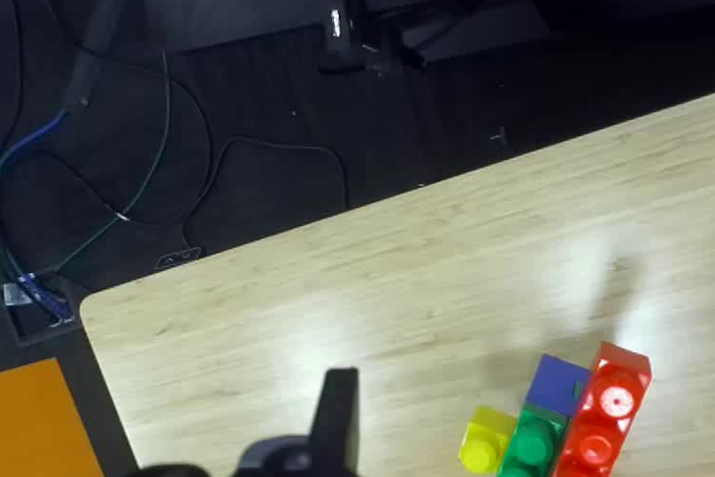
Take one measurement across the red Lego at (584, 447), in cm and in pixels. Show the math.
Physical span ~ 3.2 cm
Opposite edges: (565, 440), (616, 460)
Span in pixels = sqrt((616 - 565)**2 + (460 - 440)**2) = 55 px
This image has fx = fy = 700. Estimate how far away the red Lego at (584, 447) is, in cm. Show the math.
Depth = focal length * physical span / span in pixels = 700 * 3.2 / 55 = 40.7 cm
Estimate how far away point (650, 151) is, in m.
0.53
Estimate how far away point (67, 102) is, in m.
1.66
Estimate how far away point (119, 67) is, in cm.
159.4
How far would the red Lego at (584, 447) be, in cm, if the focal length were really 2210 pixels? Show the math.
Depth = focal length * physical span / span in pixels = 2210 * 3.2 / 55 = 128.6 cm
